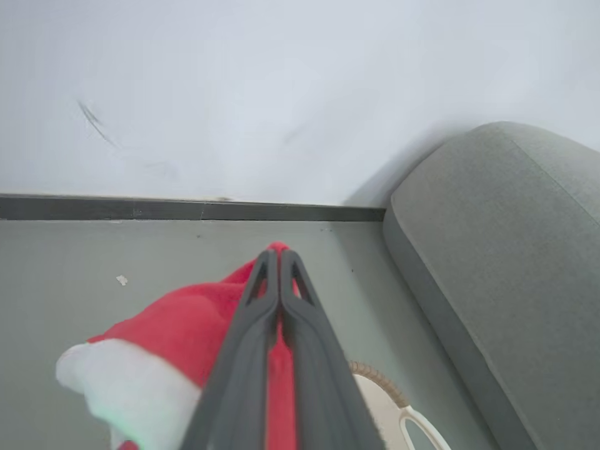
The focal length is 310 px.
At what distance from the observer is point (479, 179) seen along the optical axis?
0.474 meters

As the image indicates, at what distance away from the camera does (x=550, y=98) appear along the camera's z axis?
58.4 cm

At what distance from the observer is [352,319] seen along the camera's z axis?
0.528 metres

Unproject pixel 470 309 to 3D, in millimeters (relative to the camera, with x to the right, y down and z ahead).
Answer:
(255, 125, 464)

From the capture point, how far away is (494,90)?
52.0 centimetres

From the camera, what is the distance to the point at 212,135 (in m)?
0.407

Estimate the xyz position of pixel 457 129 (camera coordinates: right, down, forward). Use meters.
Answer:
(0.293, -0.178, 0.572)

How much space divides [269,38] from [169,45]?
0.108 m

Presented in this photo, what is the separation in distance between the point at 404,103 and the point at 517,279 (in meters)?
0.299

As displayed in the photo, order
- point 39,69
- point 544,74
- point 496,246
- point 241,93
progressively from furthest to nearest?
point 544,74 → point 496,246 → point 241,93 → point 39,69

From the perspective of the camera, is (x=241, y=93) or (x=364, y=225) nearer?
(x=241, y=93)

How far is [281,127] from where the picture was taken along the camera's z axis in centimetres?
43.7

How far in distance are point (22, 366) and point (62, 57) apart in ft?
1.046

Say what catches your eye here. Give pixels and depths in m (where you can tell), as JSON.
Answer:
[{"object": "seat", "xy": [522, 250], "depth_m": 0.418}, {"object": "basket", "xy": [380, 382], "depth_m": 0.314}, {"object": "clothing", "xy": [177, 325]}]

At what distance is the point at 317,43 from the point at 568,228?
393mm

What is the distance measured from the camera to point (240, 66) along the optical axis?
1.124 ft

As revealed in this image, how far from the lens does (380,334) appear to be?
0.537 m
